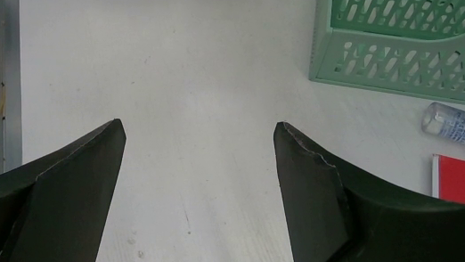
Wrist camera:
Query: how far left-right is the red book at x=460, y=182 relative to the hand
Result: right: 24 centimeters
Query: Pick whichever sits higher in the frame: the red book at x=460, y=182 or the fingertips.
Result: the fingertips
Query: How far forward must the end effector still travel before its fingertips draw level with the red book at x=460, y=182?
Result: 6 centimeters
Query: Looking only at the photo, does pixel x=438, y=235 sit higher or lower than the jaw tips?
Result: lower
